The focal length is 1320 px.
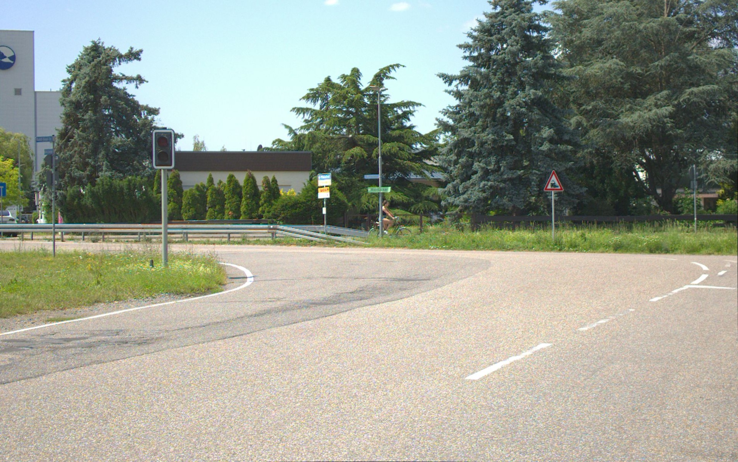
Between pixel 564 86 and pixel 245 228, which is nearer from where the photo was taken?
pixel 245 228

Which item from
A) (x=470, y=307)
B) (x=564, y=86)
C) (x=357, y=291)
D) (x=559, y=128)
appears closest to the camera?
(x=470, y=307)

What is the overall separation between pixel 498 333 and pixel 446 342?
114 cm

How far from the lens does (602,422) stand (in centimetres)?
920

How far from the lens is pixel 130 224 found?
54.9 meters

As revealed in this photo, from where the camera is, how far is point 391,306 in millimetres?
18482

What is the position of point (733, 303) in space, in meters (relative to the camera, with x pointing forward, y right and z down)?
(19.35, 5.39, 1.12)

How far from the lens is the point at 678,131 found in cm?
7360

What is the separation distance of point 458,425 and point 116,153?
2363 inches

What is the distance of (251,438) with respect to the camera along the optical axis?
833cm

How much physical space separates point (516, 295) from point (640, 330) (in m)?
4.96

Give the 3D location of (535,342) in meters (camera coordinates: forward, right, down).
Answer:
(13.97, 1.80, 1.23)

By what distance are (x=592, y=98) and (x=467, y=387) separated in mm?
62829

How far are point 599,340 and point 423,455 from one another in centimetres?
683

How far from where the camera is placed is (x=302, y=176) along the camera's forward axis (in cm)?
7430

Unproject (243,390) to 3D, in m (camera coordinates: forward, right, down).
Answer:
(10.46, -0.97, 1.29)

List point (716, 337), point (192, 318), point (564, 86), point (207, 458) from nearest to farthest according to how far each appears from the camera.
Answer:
point (207, 458) → point (716, 337) → point (192, 318) → point (564, 86)

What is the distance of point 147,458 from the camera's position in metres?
7.69

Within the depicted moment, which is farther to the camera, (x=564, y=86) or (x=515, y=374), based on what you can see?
(x=564, y=86)

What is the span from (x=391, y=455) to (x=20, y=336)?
781 centimetres

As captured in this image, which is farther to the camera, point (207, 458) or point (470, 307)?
point (470, 307)

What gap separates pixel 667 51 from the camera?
69252mm

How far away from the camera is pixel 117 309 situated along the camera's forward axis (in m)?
18.6
